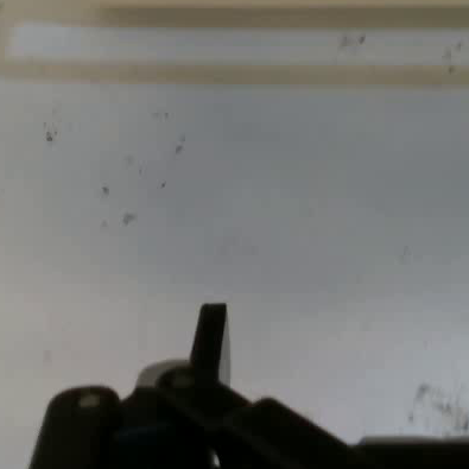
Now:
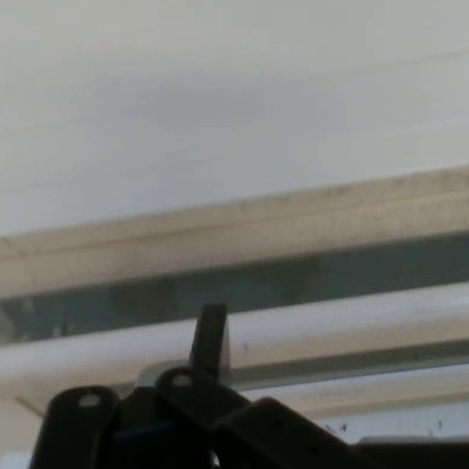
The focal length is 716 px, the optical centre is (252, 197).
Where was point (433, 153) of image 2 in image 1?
out of view
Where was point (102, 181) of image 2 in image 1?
out of view
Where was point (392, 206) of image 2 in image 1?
out of view
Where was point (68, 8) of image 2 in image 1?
out of view
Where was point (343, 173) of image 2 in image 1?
out of view
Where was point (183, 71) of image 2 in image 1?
out of view
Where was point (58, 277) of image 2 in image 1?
out of view
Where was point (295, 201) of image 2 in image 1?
out of view
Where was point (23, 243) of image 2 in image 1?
out of view
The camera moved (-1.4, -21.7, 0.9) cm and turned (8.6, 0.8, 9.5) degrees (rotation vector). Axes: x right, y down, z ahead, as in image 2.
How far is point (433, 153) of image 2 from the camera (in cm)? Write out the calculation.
In image 1: out of view, so can't triangulate
Depth ≈ 28.2 cm
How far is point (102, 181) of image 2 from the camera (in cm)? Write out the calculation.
In image 1: out of view, so can't triangulate
Depth ≈ 29.7 cm
